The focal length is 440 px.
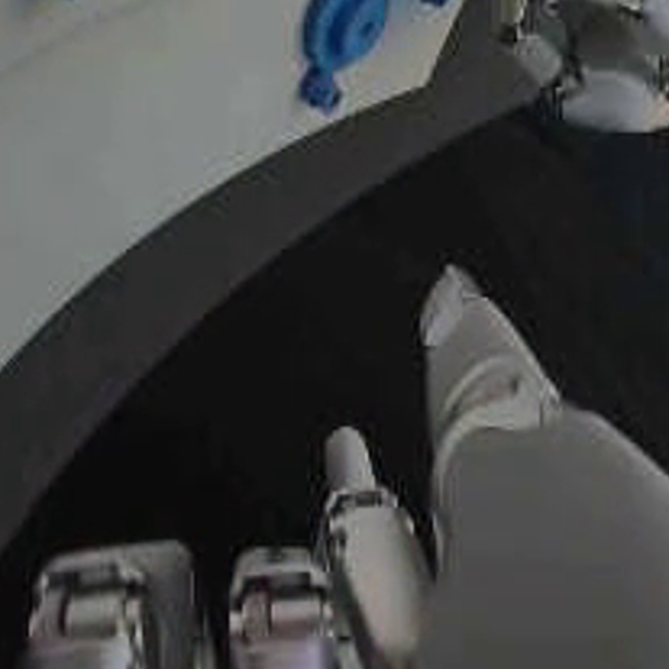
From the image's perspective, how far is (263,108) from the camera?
26.5 cm

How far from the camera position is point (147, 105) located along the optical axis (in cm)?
19.7

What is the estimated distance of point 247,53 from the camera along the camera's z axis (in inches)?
8.90

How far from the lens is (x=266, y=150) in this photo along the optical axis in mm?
295

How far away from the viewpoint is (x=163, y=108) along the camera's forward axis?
20.7 cm

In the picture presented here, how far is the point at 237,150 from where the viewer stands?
0.893 feet
